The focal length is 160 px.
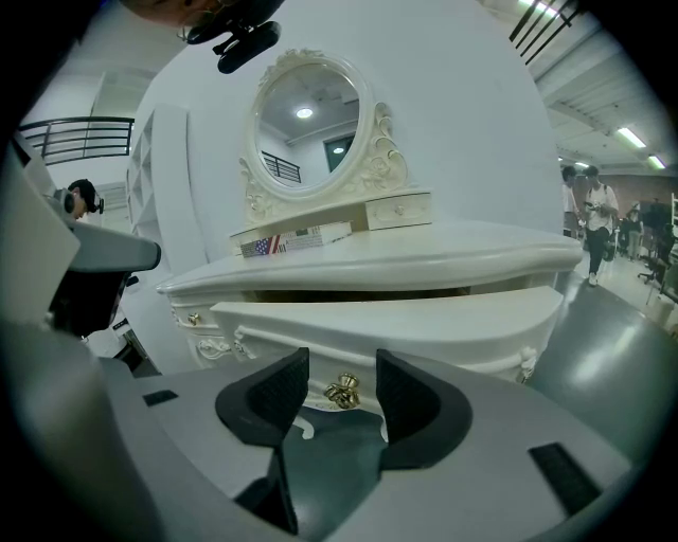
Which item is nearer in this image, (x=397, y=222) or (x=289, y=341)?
(x=289, y=341)

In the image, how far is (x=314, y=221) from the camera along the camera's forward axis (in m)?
0.463

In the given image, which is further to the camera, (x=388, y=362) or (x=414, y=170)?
(x=414, y=170)

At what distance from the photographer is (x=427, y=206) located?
1.184 feet

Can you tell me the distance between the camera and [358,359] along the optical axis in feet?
0.348

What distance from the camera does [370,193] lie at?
0.487 m

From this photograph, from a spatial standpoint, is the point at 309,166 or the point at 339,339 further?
the point at 309,166

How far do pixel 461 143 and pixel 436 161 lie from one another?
0.385 feet

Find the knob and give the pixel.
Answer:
(342, 394)

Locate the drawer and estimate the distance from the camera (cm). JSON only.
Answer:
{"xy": [403, 317], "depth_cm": 10.8}

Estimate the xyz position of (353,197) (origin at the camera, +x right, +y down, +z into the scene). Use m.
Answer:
(0.038, -0.247, 0.505)

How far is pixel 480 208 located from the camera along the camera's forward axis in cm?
41.4

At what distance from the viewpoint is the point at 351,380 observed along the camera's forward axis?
108mm

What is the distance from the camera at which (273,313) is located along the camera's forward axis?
0.127 m

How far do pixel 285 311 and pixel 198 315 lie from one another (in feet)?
1.182

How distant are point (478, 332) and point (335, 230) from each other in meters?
0.285

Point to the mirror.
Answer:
(308,115)

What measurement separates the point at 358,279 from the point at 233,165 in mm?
871

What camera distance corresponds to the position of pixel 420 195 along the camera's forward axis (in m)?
0.351

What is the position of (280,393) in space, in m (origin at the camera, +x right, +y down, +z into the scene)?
(-0.033, 0.065, 0.070)
